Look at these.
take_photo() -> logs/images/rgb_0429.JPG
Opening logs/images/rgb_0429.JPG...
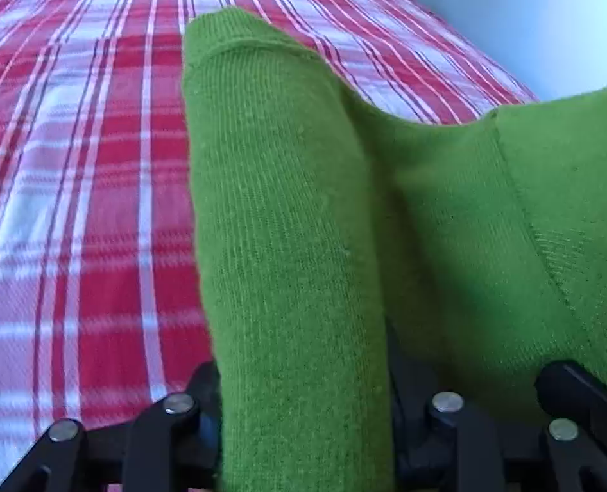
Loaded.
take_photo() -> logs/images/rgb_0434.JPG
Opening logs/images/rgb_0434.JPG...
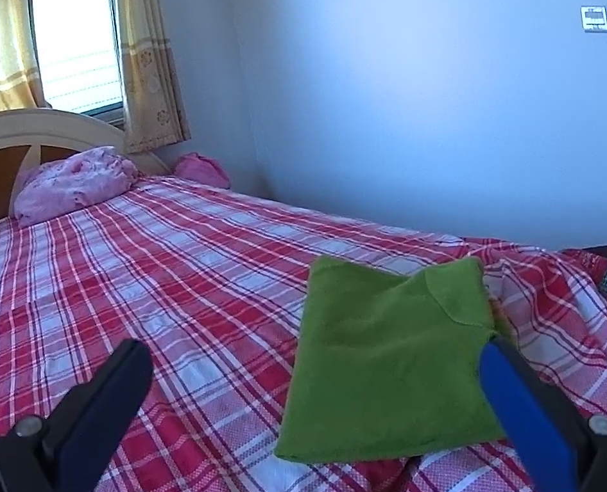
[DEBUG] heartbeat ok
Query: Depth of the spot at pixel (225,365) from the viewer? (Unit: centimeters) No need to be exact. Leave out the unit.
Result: 43
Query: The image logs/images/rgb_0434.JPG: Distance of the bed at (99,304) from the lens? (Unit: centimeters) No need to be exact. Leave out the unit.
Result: 63
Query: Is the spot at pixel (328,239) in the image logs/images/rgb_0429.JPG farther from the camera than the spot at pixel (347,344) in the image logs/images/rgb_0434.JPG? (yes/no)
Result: No.
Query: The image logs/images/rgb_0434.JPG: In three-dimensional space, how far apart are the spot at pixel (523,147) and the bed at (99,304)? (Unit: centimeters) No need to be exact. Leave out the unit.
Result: 135
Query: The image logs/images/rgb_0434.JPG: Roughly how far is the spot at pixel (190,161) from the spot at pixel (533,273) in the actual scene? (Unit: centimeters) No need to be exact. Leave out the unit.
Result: 186
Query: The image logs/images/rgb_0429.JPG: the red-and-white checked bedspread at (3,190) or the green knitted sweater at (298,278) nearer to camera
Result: green knitted sweater
